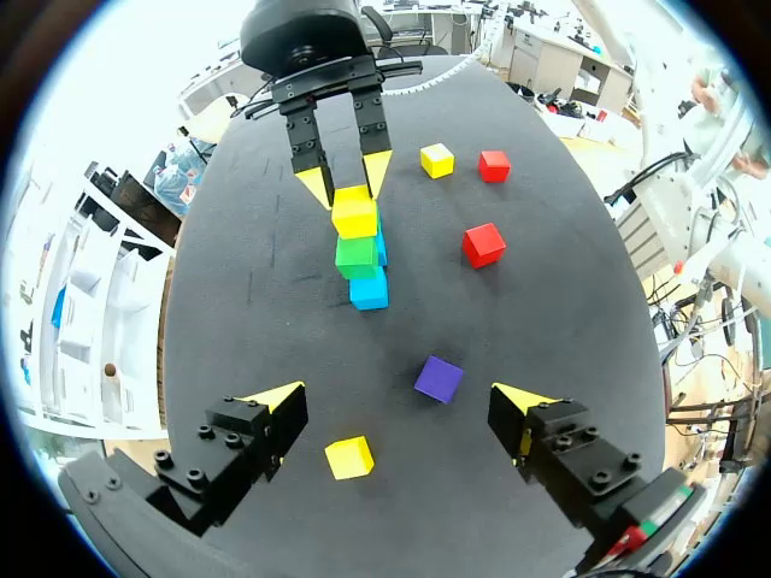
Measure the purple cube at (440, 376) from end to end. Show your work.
Real span: about 3.2 cm
Edges: (430, 397), (448, 361)
Span in the image = sqrt((448 - 430)^2 + (397 - 361)^2) = 40 px
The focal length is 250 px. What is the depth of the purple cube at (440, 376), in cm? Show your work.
Distance = focal length * real span / span in the image = 250 * 3.2 / 40 = 20.0 cm
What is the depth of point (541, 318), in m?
0.226
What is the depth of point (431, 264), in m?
0.255
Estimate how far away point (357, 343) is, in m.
0.235
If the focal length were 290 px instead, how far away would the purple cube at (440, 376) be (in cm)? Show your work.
Distance = focal length * real span / span in the image = 290 * 3.2 / 40 = 23.2 cm
